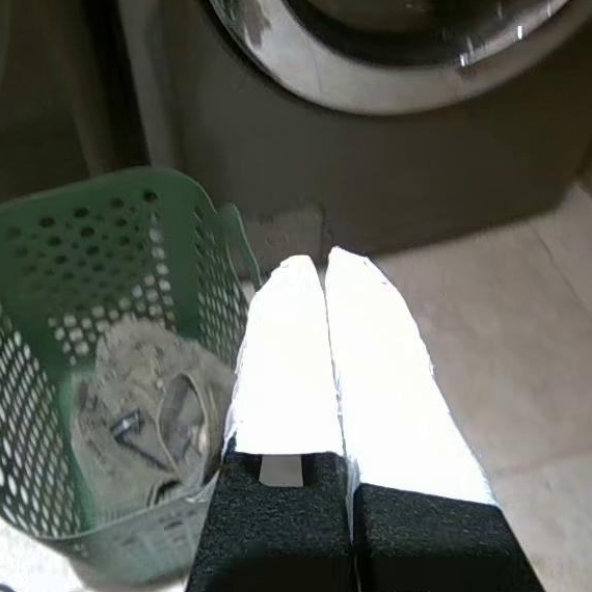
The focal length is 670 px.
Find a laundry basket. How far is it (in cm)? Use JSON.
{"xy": [100, 251], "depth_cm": 83.2}
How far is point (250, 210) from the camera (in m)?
0.927
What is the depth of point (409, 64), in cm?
77.7
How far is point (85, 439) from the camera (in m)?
0.873
